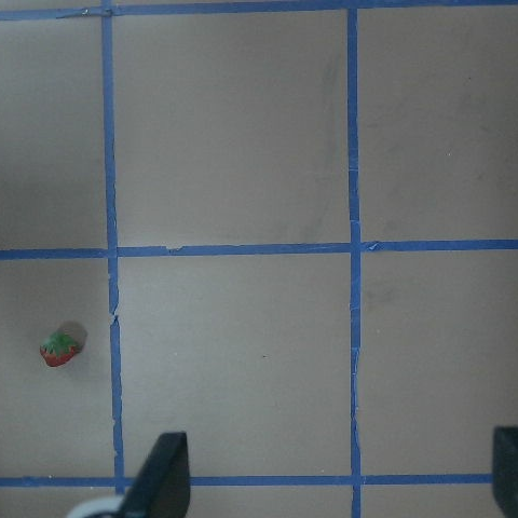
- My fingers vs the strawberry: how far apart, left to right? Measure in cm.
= 24.8 left
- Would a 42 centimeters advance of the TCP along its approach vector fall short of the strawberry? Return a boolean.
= false
